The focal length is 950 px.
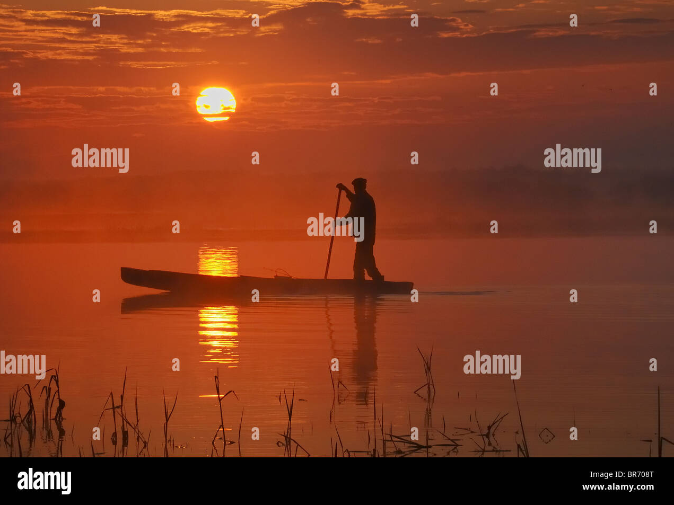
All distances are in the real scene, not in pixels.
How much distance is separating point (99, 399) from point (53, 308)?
885cm

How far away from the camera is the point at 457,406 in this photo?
8033 mm

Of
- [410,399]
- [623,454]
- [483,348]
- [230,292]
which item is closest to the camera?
[623,454]

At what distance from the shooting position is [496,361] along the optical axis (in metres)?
10.4

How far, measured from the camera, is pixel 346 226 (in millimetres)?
18078

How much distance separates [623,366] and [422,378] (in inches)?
91.0

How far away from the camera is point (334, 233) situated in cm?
1753

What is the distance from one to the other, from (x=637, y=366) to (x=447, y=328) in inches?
147

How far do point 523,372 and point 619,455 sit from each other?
3231 millimetres

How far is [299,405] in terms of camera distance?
7.97m

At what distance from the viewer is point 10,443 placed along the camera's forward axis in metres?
6.90

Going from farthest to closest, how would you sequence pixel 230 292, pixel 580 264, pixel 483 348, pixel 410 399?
pixel 580 264 → pixel 230 292 → pixel 483 348 → pixel 410 399

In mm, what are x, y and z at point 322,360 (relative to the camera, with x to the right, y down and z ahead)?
(-164, 1186, 10453)

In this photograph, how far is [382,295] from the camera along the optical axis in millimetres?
18314

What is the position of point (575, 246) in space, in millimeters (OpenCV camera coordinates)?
(10475, -280, 41765)

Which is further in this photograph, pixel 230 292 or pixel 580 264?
pixel 580 264

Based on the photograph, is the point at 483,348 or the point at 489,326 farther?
the point at 489,326

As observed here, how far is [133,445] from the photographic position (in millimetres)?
6768

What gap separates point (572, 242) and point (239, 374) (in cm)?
3981

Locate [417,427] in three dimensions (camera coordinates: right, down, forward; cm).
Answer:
(61, 134, 724)

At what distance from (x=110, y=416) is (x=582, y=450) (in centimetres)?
365

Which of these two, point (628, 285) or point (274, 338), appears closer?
point (274, 338)
